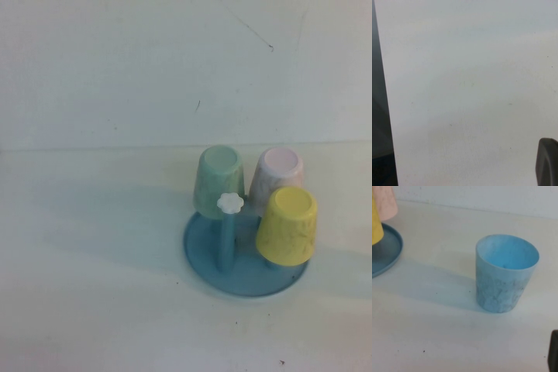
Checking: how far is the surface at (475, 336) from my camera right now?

11.5 in

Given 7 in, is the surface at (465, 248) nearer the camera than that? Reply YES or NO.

NO

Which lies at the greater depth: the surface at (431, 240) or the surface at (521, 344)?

the surface at (431, 240)

